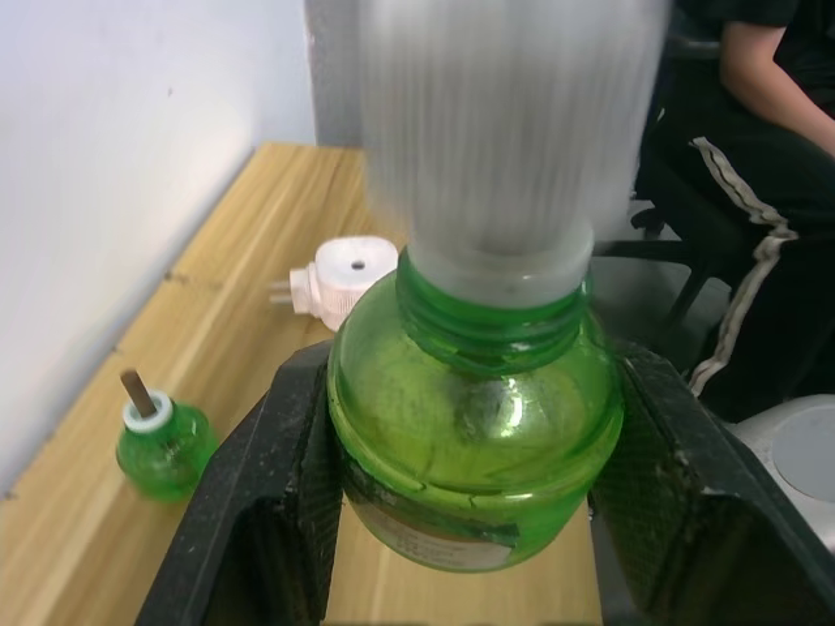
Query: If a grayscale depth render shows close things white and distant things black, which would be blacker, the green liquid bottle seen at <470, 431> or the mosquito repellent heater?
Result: The mosquito repellent heater.
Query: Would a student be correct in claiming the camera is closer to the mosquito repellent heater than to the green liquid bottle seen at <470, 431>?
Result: No.
